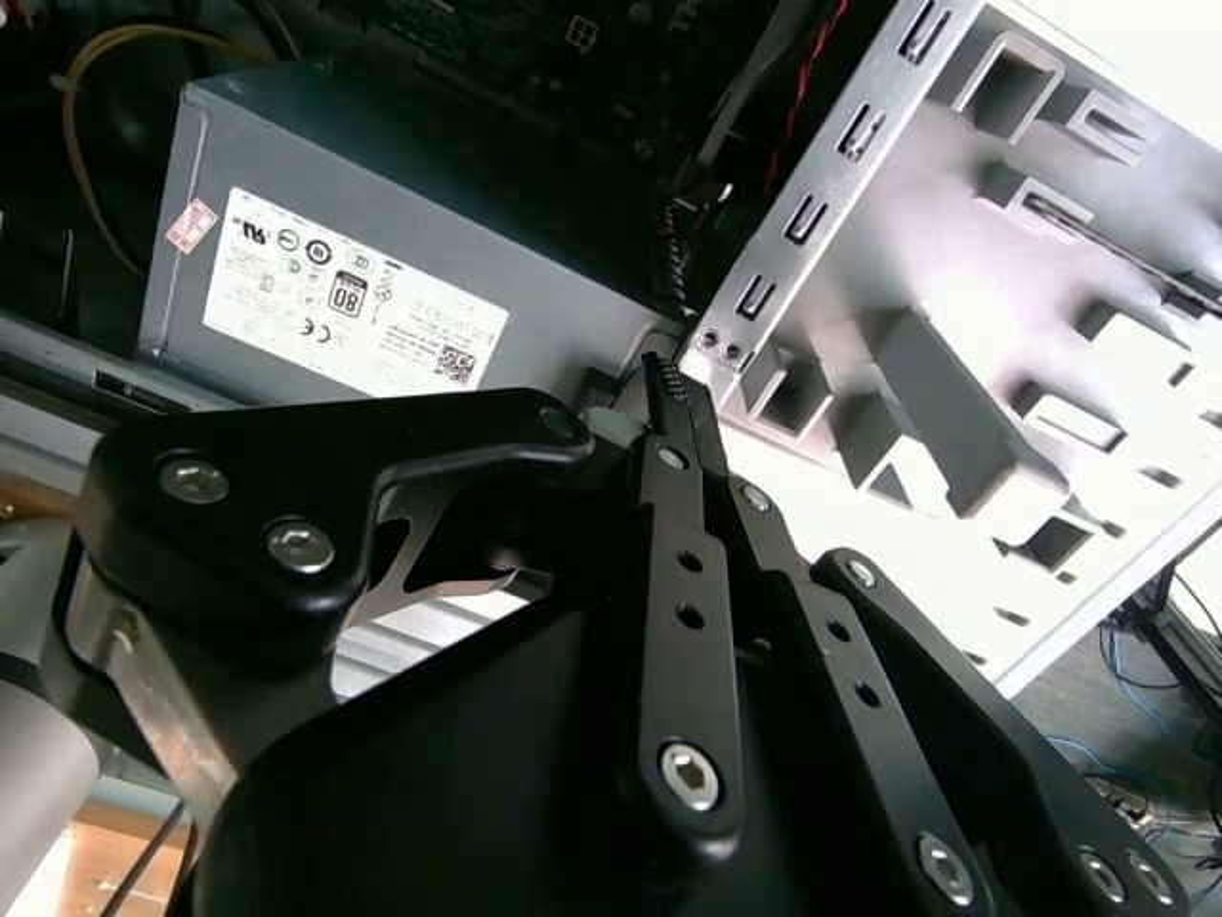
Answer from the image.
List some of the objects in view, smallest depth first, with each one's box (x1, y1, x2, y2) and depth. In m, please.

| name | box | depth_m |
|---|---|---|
| black metal stand | [46, 355, 1190, 917] | 0.071 |
| gray power supply unit | [139, 65, 682, 403] | 0.198 |
| yellow cable | [61, 25, 271, 275] | 0.268 |
| green circuit board | [336, 0, 773, 168] | 0.302 |
| black metal stand | [1113, 567, 1222, 730] | 1.137 |

